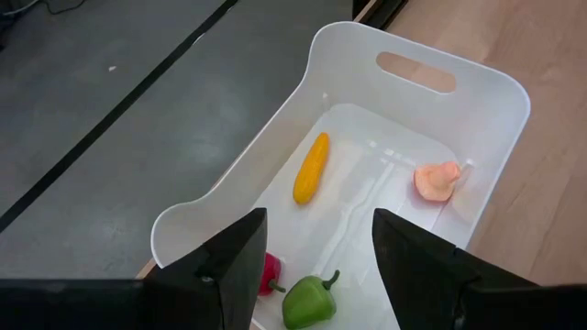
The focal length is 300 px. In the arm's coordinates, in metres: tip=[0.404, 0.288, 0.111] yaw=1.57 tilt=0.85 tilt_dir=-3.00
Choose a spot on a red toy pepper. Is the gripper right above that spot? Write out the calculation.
Red toy pepper: at (271, 270)
Spot straight below the gripper: (338, 271)
Offset right in the image ~ -0.044 m
Offset up in the image ~ -0.001 m
Image right, in the arm's axes = (cos(yaw), sin(yaw)) = (cos(1.57), sin(1.57)) = (0.001, 1.000)
Image up, in the arm's axes = (-sin(yaw), cos(yaw)) = (-1.000, 0.001)
Move = offset right * image right + offset up * image up = -0.044 * (0.001, 1.000) + (-0.001) * (-1.000, 0.001) = (0.001, -0.044) m
New position = tip + move = (0.404, 0.288) + (0.001, -0.044) = (0.405, 0.244) m
Distance to move = sqrt(0.001**2 + (-0.044)**2) = 0.044 m
Lined up (within 0.02 m)? 0.044 >= 0.02, so no
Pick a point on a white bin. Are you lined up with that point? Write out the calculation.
White bin: at (398, 125)
Spot straight below the gripper: (338, 271)
Offset right in the image ~ 0.060 m
Offset up in the image ~ 0.117 m
Image right, in the arm's axes = (cos(yaw), sin(yaw)) = (cos(1.57), sin(1.57)) = (0.001, 1.000)
Image up, in the arm's axes = (-sin(yaw), cos(yaw)) = (-1.000, 0.001)
Move = offset right * image right + offset up * image up = 0.060 * (0.001, 1.000) + 0.117 * (-1.000, 0.001) = (-0.117, 0.060) m
New position = tip + move = (0.404, 0.288) + (-0.117, 0.060) = (0.287, 0.348) m
Distance to move = sqrt((-0.117)**2 + 0.060**2) = 0.131 m
Lined up (within 0.02 m)? 0.131 >= 0.02, so no
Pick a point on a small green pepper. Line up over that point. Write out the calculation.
Small green pepper: at (308, 307)
Spot straight below the gripper: (338, 271)
Offset right in the image ~ -0.019 m
Offset up in the image ~ -0.025 m
Image right, in the arm's axes = (cos(yaw), sin(yaw)) = (cos(1.57), sin(1.57)) = (0.001, 1.000)
Image up, in the arm's axes = (-sin(yaw), cos(yaw)) = (-1.000, 0.001)
Move = offset right * image right + offset up * image up = -0.019 * (0.001, 1.000) + (-0.025) * (-1.000, 0.001) = (0.025, -0.019) m
New position = tip + move = (0.404, 0.288) + (0.025, -0.019) = (0.429, 0.269) m
Distance to move = sqrt(0.025**2 + (-0.019)**2) = 0.031 m
Lined up to begin with (within 0.02 m)? 0.031 >= 0.02, so no
